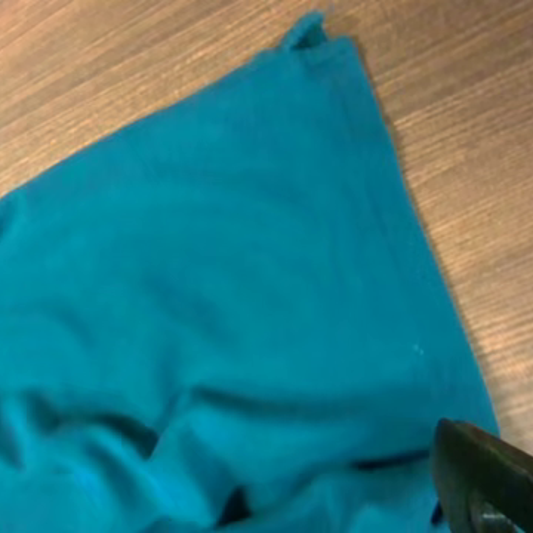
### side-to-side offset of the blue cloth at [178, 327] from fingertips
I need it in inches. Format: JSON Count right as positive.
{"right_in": -0.8}

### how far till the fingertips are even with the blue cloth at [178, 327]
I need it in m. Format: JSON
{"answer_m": 0.162}

